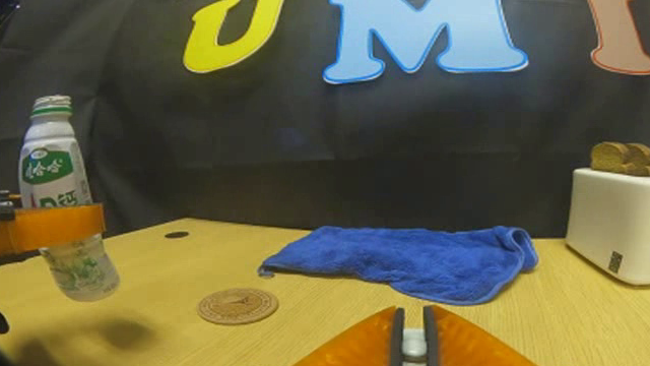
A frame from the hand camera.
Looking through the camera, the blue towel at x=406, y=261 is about 47.1 cm away.
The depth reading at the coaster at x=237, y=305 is 37.1 cm.
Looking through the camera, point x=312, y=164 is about 69.9 cm away.
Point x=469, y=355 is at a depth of 8.4 cm.
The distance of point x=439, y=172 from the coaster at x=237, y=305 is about 43.2 cm.
